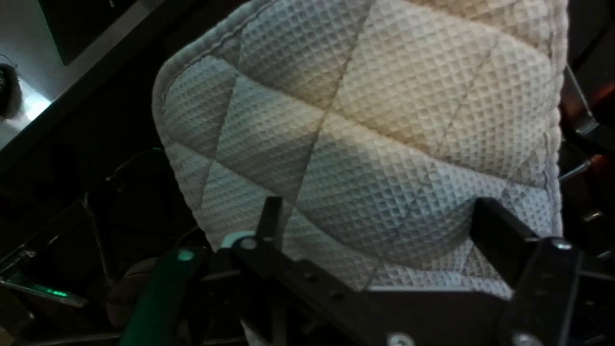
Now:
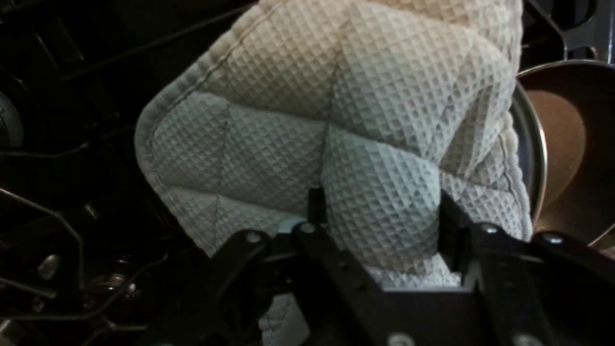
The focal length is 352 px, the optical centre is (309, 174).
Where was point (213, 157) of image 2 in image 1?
moved
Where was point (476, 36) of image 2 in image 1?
moved
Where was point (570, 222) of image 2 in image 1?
out of view
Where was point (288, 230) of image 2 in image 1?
moved
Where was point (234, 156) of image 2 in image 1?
moved
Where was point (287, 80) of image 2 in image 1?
moved
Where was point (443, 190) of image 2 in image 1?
moved
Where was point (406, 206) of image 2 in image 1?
moved
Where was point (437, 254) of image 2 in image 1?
moved
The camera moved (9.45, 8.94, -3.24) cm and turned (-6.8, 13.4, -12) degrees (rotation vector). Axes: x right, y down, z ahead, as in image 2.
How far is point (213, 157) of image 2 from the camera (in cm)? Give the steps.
Same point in image 1: it moved, so can't triangulate
Depth: about 16.9 cm
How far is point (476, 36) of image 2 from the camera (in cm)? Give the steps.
Same point in image 1: it moved, so can't triangulate
Depth: about 14.2 cm
